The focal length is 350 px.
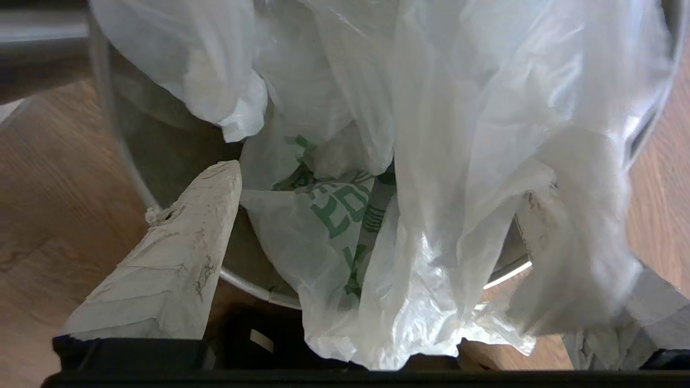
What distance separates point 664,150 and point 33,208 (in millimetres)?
898

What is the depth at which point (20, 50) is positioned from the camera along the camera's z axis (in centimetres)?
24.3

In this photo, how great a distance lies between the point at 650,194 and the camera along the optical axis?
0.517 m

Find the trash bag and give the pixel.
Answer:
(430, 178)

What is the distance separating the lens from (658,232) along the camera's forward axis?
55.4cm

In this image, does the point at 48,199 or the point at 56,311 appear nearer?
the point at 48,199

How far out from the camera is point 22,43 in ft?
0.796

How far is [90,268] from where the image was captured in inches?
21.82

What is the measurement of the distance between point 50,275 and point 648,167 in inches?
36.82

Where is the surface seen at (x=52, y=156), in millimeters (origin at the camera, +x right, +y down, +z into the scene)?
(-387, -51, 451)

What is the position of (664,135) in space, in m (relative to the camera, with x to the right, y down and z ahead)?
(0.435, -0.082, 0.469)

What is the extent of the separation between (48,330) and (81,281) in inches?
6.39

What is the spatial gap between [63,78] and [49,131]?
167mm

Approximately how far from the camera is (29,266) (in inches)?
21.57

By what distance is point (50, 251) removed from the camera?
534mm

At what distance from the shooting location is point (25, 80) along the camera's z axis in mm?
266

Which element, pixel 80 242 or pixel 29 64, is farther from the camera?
pixel 80 242
